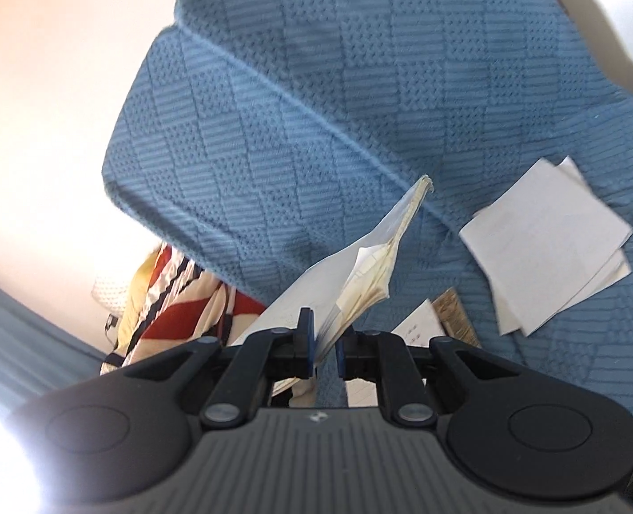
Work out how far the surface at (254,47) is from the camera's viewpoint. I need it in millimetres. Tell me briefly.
304 millimetres from the camera.
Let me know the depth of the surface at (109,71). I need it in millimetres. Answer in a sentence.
The surface at (109,71) sits about 1069 millimetres away.
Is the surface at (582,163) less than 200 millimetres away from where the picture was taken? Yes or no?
No.
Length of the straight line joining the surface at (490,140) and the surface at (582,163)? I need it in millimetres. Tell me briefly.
About 130 millimetres apart.
